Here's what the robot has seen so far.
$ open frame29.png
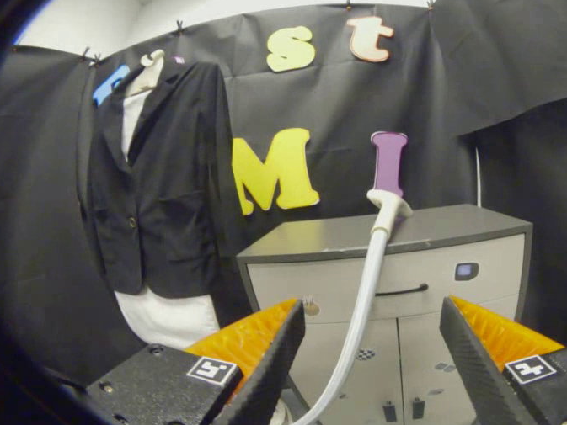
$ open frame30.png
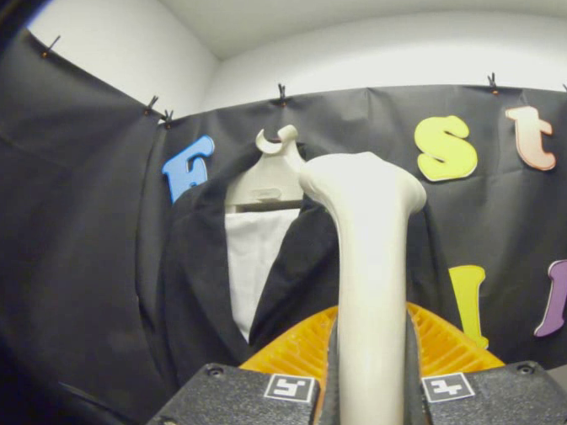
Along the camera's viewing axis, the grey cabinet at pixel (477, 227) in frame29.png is 39.6 centimetres out.
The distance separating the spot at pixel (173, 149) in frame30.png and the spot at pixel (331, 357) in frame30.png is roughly 118.8 centimetres.
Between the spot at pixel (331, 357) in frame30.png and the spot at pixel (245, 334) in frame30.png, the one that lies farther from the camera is the spot at pixel (245, 334) in frame30.png.
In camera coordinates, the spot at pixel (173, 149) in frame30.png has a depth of 109.4 centimetres.
